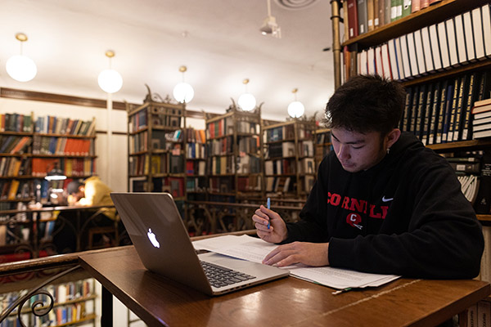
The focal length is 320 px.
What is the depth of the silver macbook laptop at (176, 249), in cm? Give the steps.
Opposite edges: (110, 194), (252, 286)
Actual span ≈ 33.9 cm
Span in the image = sqrt((252 - 110)^2 + (286 - 194)^2) = 169 px
Depth = focal length * actual span / span in the image = 320 * 33.9 / 169 = 64.2 cm
